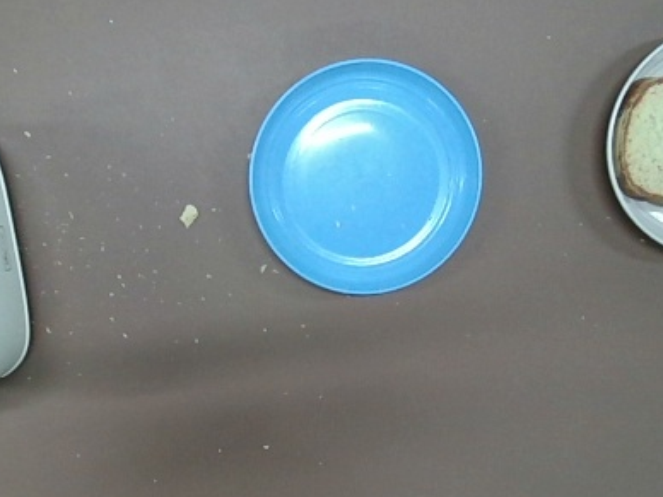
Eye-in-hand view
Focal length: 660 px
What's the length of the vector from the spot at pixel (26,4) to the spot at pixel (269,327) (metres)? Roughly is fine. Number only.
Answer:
0.35
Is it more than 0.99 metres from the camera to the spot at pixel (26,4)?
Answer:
no
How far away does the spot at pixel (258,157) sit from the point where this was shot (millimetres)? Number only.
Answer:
562
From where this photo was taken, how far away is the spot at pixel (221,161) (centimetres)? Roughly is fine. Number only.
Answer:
58
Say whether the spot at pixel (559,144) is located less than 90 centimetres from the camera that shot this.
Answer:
yes
